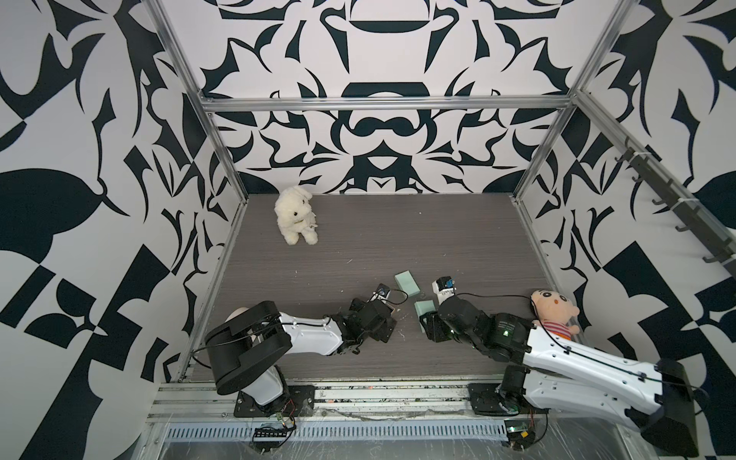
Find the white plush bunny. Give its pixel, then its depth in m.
(296, 217), 0.951 m
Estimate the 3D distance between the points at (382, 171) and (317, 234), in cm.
37.0
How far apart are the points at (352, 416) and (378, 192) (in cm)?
82.3
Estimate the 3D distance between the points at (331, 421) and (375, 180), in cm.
84.5
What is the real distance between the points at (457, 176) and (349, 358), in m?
0.81
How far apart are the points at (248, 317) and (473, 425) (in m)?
0.63
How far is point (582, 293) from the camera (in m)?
0.92
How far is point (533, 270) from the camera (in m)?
1.02
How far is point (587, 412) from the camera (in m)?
0.54
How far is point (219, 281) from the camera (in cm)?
102.9
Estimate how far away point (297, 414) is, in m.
0.73
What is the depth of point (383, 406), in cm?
75.1
